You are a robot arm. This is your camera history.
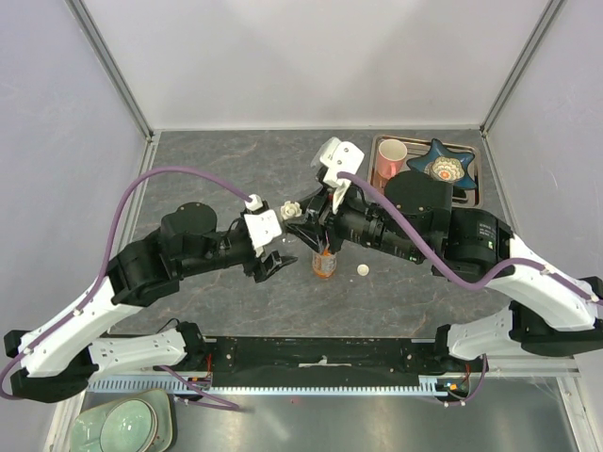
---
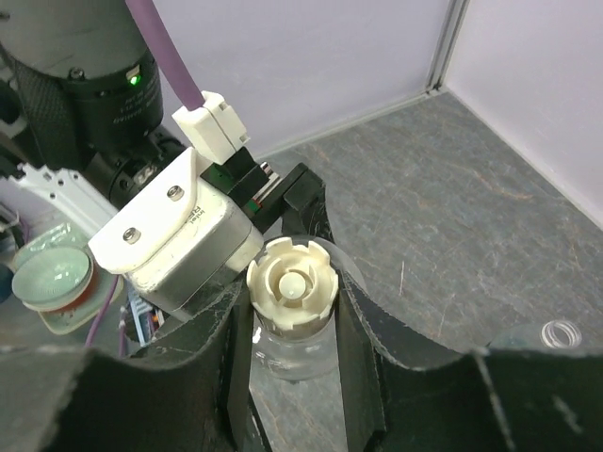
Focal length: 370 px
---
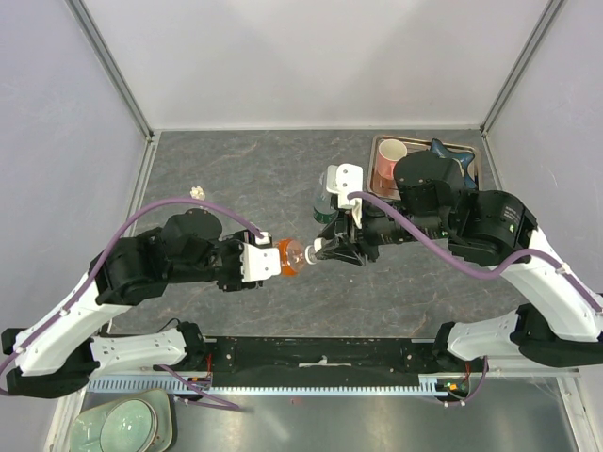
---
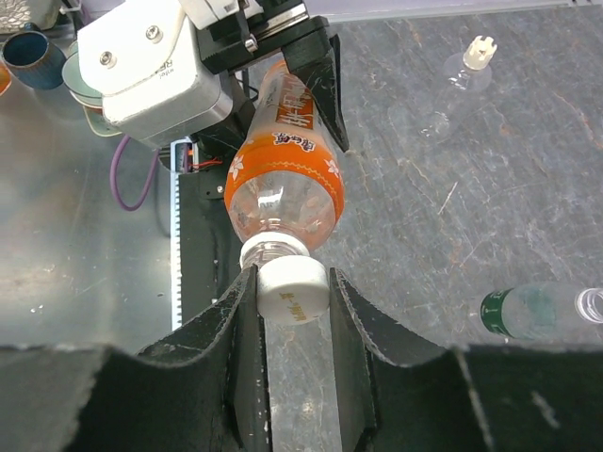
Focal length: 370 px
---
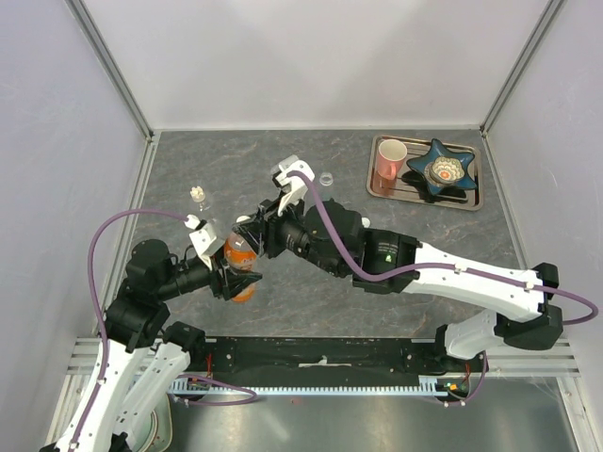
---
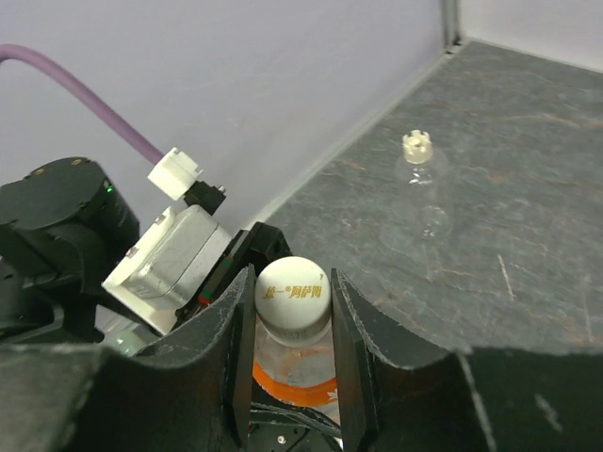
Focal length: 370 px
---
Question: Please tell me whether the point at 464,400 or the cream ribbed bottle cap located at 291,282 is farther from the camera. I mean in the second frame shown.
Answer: The cream ribbed bottle cap located at 291,282

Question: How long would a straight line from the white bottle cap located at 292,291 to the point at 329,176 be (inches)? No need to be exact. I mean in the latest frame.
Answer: About 24 inches

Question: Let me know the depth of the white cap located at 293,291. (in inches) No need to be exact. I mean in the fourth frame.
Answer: About 5 inches

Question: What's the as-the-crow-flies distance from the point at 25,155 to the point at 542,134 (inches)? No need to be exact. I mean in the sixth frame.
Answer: About 30 inches

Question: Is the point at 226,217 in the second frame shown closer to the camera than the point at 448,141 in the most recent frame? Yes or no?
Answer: Yes

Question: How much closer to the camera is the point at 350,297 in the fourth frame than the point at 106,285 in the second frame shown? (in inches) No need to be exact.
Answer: 20 inches

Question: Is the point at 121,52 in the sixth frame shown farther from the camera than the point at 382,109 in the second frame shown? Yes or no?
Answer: No

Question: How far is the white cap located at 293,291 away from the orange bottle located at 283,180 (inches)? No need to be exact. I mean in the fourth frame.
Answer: About 2 inches

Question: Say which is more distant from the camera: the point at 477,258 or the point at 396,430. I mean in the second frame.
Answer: The point at 477,258

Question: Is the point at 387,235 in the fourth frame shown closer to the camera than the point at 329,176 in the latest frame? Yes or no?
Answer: Yes

